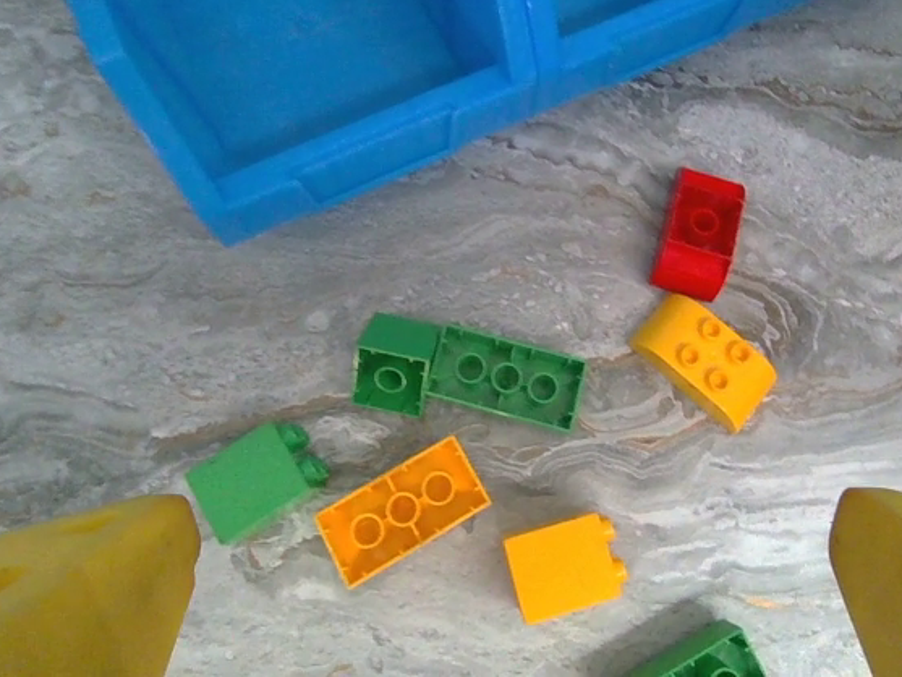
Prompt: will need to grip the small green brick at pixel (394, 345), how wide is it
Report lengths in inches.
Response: 1.2

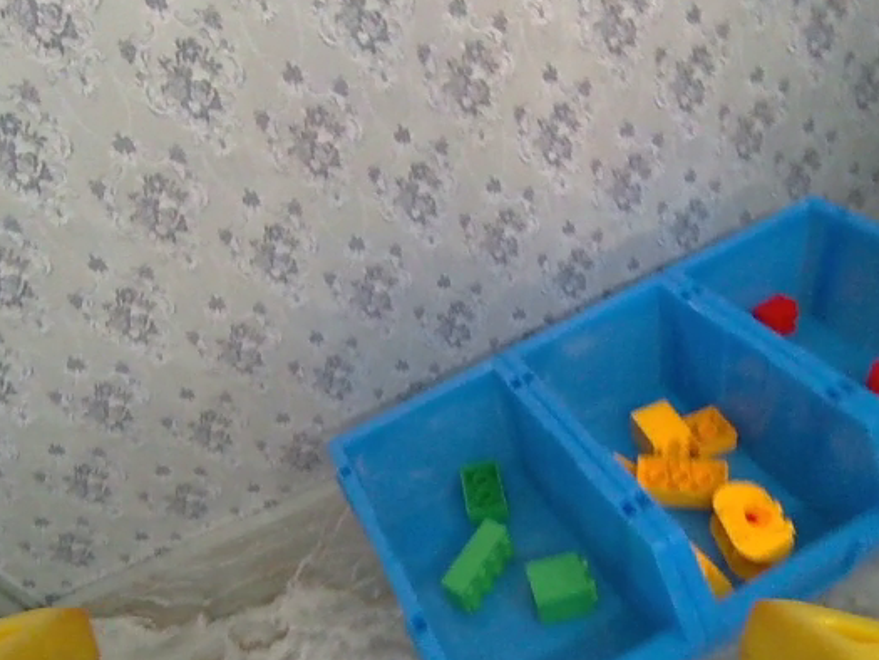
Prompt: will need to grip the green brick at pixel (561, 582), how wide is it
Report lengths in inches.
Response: 1.6

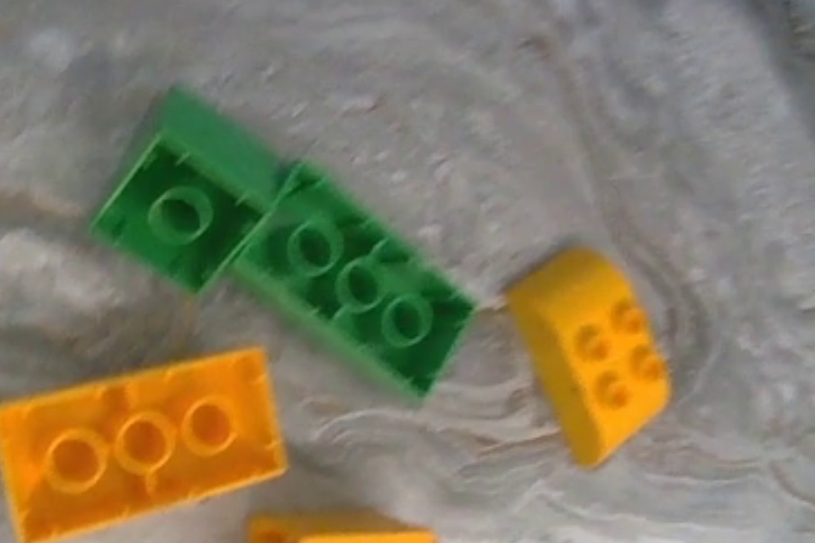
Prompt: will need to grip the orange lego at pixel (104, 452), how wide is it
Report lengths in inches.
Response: 1.2

